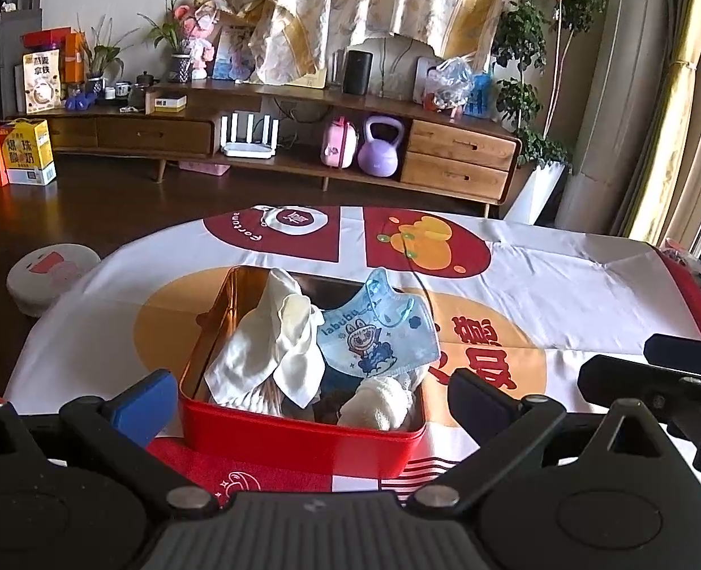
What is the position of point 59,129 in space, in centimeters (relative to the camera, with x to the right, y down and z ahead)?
(-137.7, -74.4, 157.7)

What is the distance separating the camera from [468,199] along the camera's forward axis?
187.7 cm

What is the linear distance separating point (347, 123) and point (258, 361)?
5.463 ft

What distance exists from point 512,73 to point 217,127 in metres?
1.41

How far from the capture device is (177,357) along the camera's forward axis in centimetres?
37.7

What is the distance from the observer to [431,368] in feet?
1.40

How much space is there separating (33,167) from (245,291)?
6.122 ft

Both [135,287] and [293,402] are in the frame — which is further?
[135,287]

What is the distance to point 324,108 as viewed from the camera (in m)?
1.86

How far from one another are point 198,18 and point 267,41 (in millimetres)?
357

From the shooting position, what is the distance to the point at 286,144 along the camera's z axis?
196.7cm

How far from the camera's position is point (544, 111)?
1784 mm

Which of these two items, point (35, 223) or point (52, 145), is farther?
point (52, 145)

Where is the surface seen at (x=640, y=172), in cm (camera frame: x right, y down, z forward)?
(136.9, -50.2, 159.4)

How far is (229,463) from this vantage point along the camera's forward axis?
0.975 feet

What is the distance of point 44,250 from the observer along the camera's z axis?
0.95 metres

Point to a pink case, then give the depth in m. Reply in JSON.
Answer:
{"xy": [336, 142], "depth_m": 1.745}

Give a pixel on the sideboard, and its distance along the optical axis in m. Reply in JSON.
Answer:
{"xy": [138, 137], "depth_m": 1.650}

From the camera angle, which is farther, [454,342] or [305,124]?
[305,124]

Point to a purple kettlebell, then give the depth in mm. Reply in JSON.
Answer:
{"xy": [379, 146], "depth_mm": 1762}
